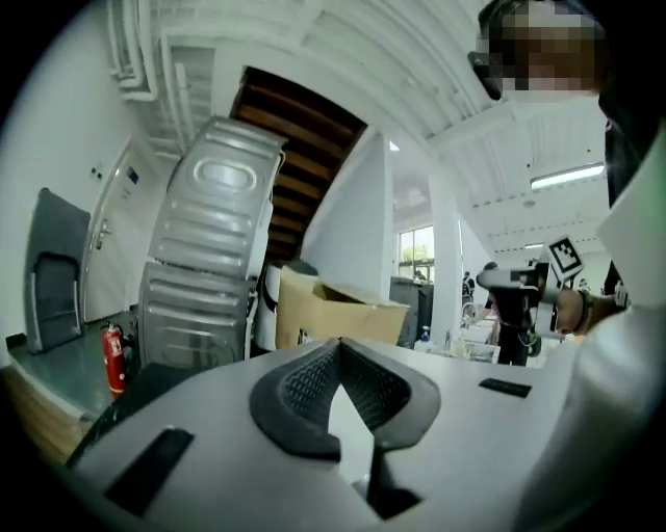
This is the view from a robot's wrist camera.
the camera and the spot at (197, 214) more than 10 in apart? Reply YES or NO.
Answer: YES
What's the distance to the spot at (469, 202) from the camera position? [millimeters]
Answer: About 2347 mm.
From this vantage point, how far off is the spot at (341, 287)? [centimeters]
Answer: Its depth is about 105.9 cm.
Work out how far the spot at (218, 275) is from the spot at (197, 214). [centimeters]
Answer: The distance is about 29.4 cm.
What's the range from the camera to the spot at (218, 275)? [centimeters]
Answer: Somewhere near 59.7 cm.
